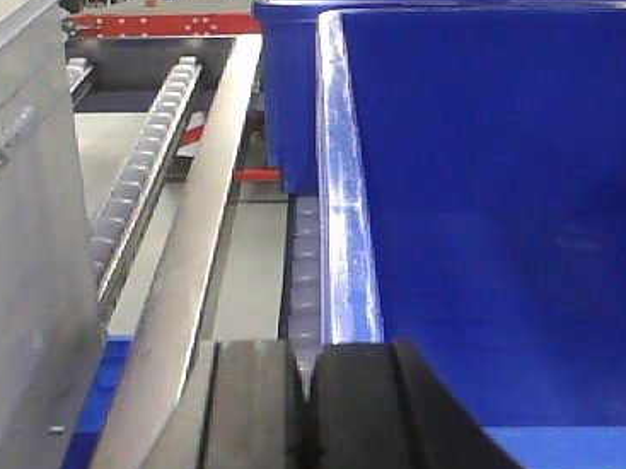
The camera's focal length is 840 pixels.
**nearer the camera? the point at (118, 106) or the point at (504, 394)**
The point at (504, 394).

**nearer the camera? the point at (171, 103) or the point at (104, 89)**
The point at (171, 103).

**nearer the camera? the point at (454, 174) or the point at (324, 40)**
The point at (324, 40).

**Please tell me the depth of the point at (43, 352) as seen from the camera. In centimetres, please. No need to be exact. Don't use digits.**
Forty-five centimetres.

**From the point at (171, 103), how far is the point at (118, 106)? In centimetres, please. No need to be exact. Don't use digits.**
Twenty-one centimetres.

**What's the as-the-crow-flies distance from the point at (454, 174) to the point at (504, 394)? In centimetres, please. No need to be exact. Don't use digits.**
Twenty-three centimetres.

